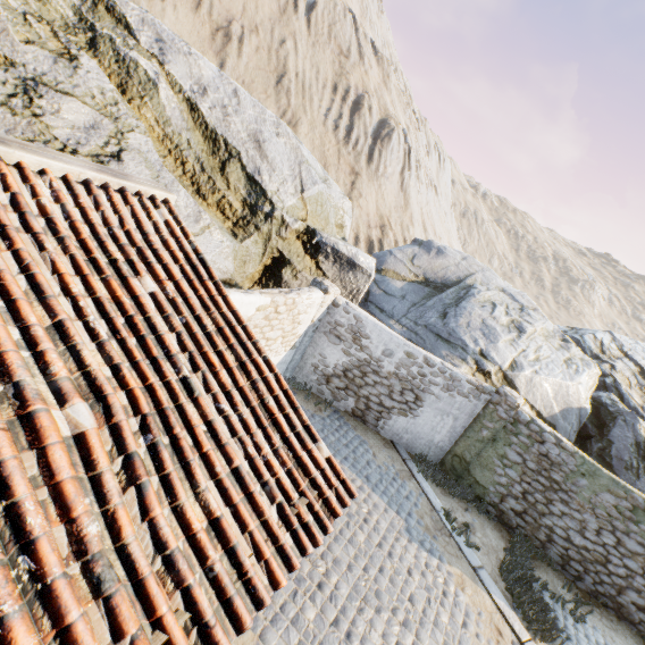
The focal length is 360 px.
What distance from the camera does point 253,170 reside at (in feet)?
35.5

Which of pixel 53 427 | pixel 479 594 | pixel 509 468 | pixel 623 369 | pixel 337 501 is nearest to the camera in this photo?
pixel 53 427

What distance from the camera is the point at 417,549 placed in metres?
7.64

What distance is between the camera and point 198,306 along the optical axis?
3.90 m

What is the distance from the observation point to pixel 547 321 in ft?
47.4

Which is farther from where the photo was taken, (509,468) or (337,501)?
(509,468)

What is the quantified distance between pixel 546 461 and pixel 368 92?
3967cm

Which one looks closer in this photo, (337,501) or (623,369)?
(337,501)

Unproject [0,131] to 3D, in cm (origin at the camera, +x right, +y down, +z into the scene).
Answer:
(-592, -351, 708)

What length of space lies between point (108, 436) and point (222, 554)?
1.10 meters

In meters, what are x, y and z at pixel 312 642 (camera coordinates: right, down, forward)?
(-0.14, 4.70, 5.15)

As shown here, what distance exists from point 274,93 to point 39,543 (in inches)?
1392

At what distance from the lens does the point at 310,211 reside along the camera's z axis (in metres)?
12.6

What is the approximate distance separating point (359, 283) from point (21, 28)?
9912 mm

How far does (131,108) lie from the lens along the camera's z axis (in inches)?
363

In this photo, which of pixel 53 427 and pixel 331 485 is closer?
pixel 53 427

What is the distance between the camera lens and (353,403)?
11084mm

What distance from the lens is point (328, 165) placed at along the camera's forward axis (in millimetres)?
30996

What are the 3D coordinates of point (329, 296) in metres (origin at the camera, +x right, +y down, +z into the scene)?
(0.23, -0.70, 10.38)

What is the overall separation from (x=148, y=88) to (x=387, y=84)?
41289 mm

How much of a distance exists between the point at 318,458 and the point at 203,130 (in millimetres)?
10360

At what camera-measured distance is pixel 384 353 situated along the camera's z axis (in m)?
10.5

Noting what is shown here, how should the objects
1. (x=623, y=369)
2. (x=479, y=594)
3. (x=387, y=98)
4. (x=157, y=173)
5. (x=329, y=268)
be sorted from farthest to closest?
1. (x=387, y=98)
2. (x=623, y=369)
3. (x=329, y=268)
4. (x=157, y=173)
5. (x=479, y=594)
